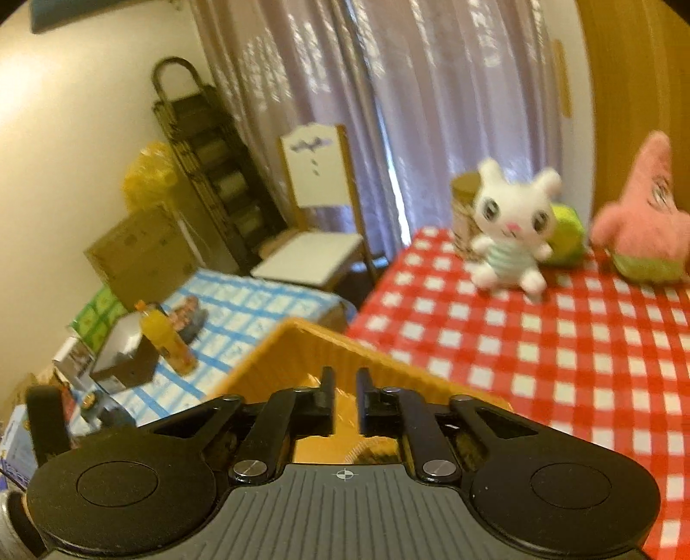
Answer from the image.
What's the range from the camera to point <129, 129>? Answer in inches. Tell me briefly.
Estimated at 53.5 inches.

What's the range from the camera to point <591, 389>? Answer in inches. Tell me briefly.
Estimated at 11.4 inches.

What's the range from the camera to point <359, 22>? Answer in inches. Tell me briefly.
Estimated at 41.4 inches.

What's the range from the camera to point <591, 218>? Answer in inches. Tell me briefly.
Estimated at 17.5 inches.

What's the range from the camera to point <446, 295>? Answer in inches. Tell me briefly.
Estimated at 19.1 inches.

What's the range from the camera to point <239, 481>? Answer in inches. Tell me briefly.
Estimated at 2.1 inches.

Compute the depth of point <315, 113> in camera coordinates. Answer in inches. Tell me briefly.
Around 58.5 inches.

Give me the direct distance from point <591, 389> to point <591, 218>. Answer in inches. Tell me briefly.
Just about 13.1 inches.

